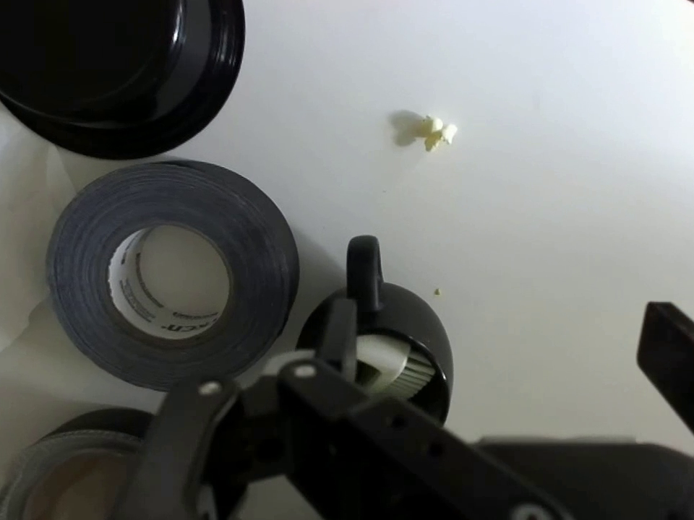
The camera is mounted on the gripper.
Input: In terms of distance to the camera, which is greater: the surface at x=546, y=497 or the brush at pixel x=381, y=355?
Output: the brush at pixel x=381, y=355
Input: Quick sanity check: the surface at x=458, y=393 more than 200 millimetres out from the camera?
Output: yes
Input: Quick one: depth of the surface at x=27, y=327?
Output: 420 millimetres
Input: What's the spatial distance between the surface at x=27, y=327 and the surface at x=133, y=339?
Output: 110 millimetres
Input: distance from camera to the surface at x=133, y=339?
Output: 366 millimetres
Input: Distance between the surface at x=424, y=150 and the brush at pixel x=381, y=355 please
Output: 156 millimetres
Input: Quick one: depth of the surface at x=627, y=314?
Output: 392 millimetres
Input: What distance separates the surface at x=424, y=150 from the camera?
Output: 375 millimetres
